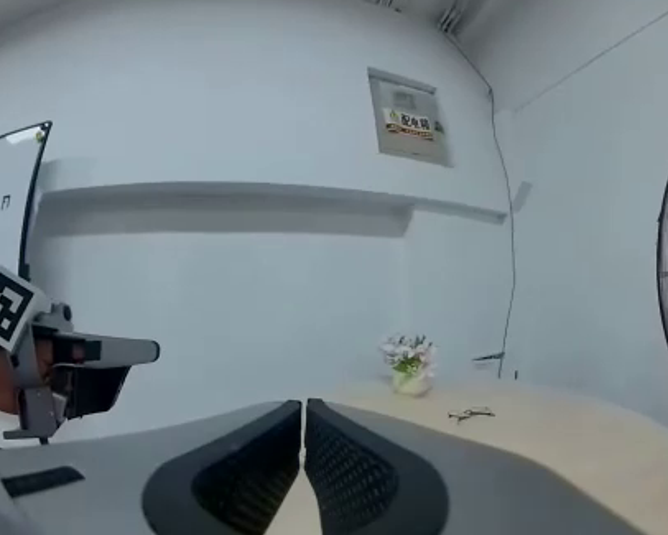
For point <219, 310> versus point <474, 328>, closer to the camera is point <219, 310>.
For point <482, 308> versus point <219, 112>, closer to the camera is point <219, 112>.
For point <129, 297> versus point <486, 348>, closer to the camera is point <129, 297>.
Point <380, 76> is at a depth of 1.23 m.
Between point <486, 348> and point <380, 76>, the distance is 1.61 m.
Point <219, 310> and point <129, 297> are 0.40 m apart.
